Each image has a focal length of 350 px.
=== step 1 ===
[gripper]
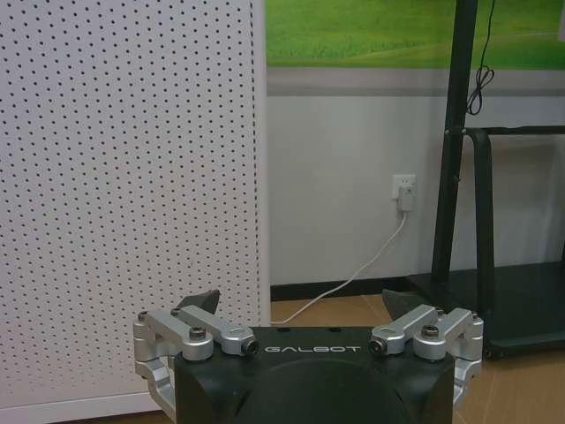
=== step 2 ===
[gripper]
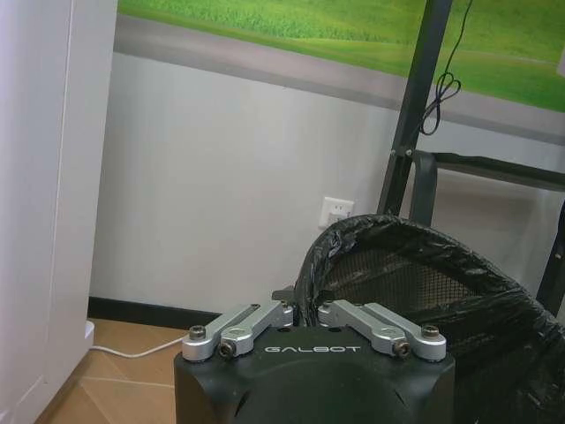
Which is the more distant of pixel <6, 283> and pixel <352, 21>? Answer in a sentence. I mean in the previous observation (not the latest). I'd go with pixel <352, 21>.
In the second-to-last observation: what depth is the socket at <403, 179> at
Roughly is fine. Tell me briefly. 1181 mm from the camera.
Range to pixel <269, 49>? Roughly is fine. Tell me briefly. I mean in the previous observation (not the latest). About 1031 mm from the camera.
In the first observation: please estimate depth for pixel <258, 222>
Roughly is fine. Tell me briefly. Roughly 613 mm.
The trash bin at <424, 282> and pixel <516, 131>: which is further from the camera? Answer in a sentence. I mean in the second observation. The more distant is pixel <516, 131>.
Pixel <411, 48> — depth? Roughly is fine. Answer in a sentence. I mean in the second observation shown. It's roughly 877 mm from the lens.
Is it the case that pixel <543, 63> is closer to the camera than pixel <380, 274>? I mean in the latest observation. No
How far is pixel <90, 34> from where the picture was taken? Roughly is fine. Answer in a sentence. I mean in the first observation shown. I'd estimate 508 mm.
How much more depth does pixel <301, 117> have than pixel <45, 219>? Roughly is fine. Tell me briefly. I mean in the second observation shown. About 422 mm.
